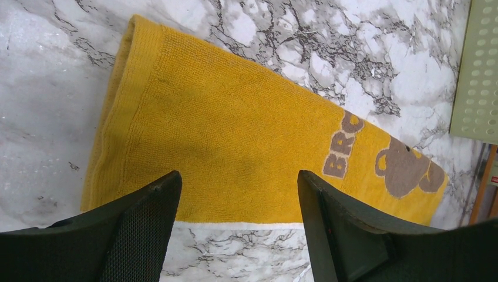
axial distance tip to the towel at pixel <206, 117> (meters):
0.043
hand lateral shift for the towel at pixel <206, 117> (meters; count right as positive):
-0.023
